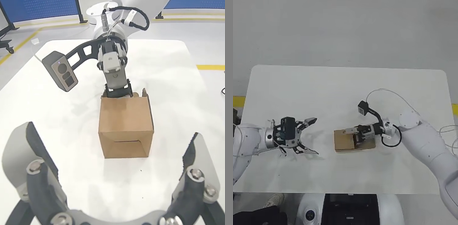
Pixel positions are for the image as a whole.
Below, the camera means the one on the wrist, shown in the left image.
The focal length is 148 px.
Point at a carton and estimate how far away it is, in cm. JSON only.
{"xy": [126, 115], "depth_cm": 22.9}
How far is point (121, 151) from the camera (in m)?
0.255
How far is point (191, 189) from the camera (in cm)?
7.3
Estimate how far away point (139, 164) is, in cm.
26.3
